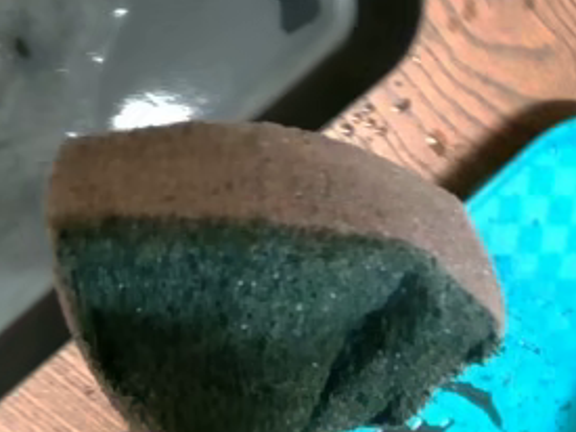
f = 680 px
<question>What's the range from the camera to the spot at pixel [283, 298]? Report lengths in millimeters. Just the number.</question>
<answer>69</answer>
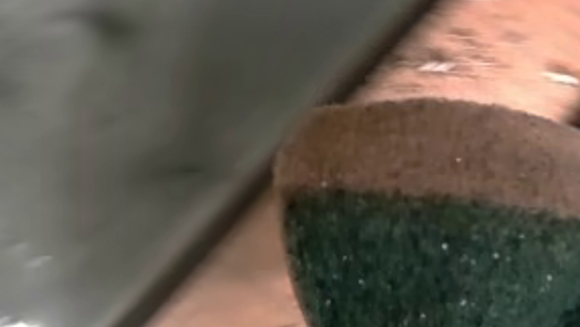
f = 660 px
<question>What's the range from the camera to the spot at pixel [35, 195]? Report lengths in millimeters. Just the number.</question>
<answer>252</answer>
